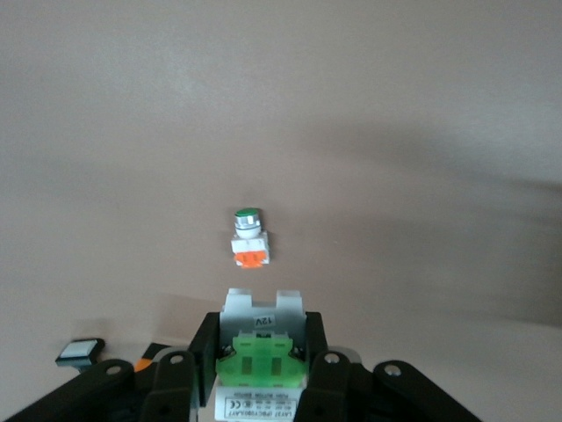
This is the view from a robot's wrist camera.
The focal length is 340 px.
> The point at (229, 203) — depth? Measure in m.
0.395 m
> Is the point at (319, 78) or the point at (530, 403) the nearer one?
the point at (319, 78)
> Compute the depth of the point at (125, 159) in camera coordinates. Measure in m.
0.386 m
> Depth of the point at (41, 236) from the viewer? Measure in m.
0.421 m
> Please tell me the depth of the point at (108, 134) as seen from the camera. Measure in m.
0.379 m
> depth from camera for the point at (521, 292)
Measure in m.
0.406 m
